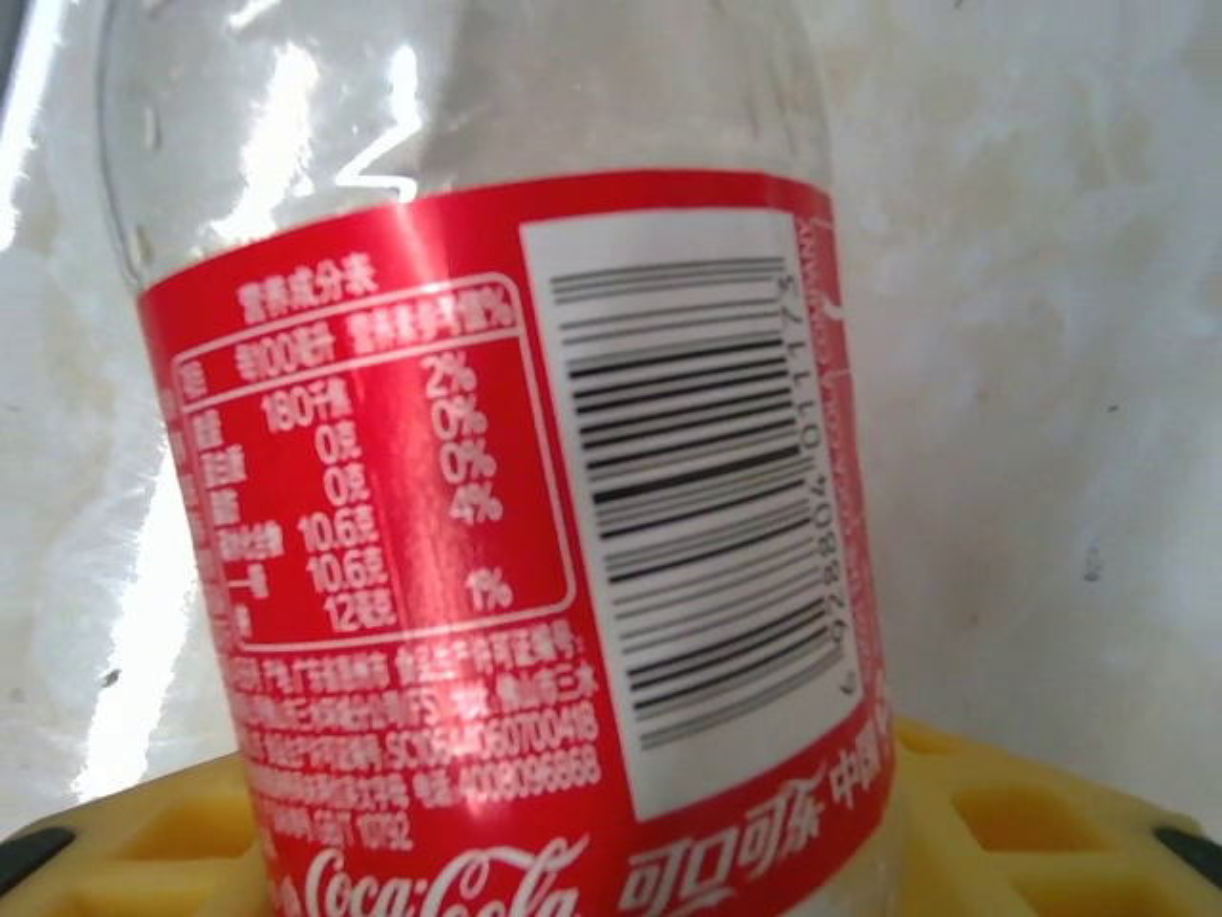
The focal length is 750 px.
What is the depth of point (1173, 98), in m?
0.12
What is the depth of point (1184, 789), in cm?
13.0
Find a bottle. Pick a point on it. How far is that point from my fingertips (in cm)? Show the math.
Where the fingertips would meet: pixel (616, 750), depth ~ 9.3 cm
Bottle: pixel (482, 266), depth ~ 5.0 cm
Ahead = object depth - fingertip depth = 5.0 - 9.3 = -4.3 cm
Right of the fingertips ~ -0.9 cm
Down from the fingertips ~ -4.9 cm
Straight-line distance = sqrt(ahead**2 + right**2 + down**2) = sqrt((-4.3)**2 + (-0.9)**2 + (-4.9)**2) = 6.6 cm
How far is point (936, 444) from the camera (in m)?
0.12
